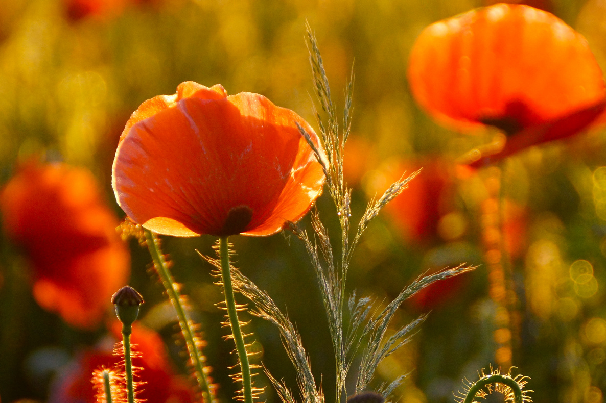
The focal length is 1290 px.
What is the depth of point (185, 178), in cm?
31.9
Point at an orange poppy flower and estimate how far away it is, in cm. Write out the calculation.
Position in the image: (214, 165)
Opposite edges: (115, 161), (322, 168)
Size in pixels = sqrt((322 - 115)^2 + (168 - 161)^2) = 207 px
Real size ≈ 5.1 cm
Distance = focal length * real size / size in pixels = 1290 * 5.1 / 207 = 31.8 cm
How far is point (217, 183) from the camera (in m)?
0.319
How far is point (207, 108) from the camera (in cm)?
31.8
